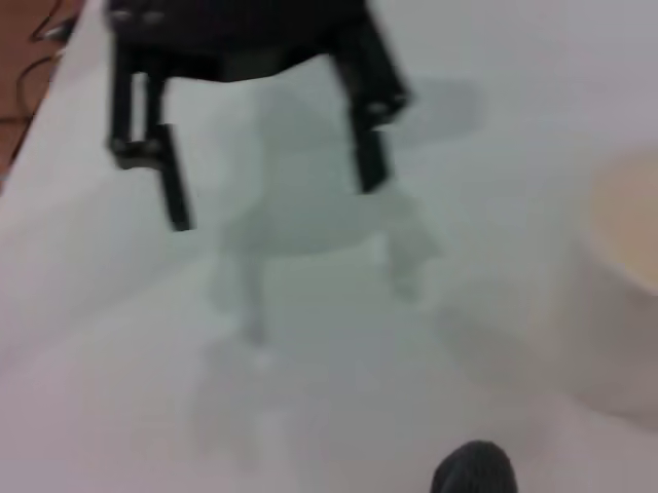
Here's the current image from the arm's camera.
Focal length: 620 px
The spot at pixel x=222, y=251 is at a depth of 30.2 cm.
Between the spot at pixel x=16, y=48 and the spot at pixel x=575, y=380, the one closer to the camera is the spot at pixel x=575, y=380.
From the viewpoint of this photo, the spot at pixel x=50, y=57 is 167.3 cm away.
